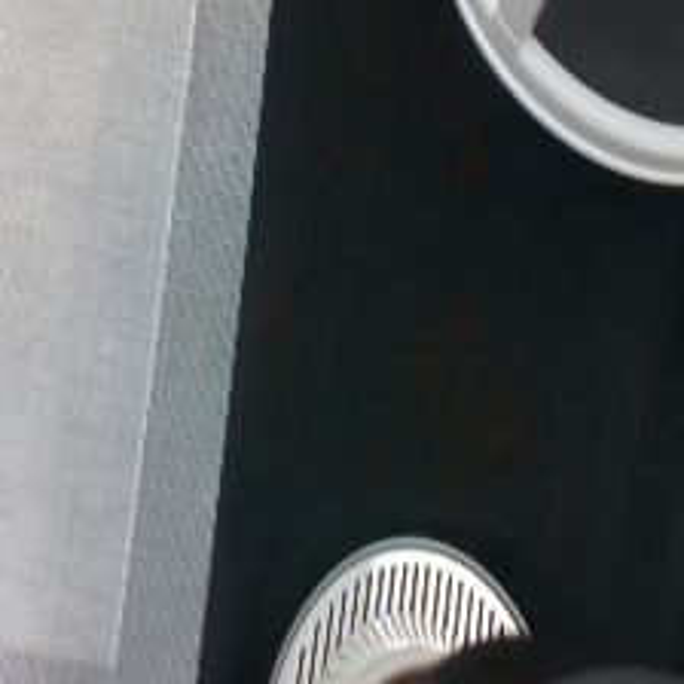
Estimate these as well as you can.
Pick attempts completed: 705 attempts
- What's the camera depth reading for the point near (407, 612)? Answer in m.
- about 0.373 m
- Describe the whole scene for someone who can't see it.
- A dark, nearly black surface fills most of the view, with a light grey woven material along the left side. Part of a pale curved ring shows at the top right, and a pale round piece with a fan of narrow slots sits at the bottom, partly cut off by the edge of the photo.
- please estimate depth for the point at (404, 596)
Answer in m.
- about 0.375 m
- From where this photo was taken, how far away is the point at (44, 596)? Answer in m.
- about 0.387 m
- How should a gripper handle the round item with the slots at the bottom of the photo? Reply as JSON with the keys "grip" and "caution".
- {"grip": "hold it gently by its outer rim", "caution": "keep fingertips out of the narrow slots and don't press hard on them"}
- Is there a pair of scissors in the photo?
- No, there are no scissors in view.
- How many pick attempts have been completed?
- 705 attempts
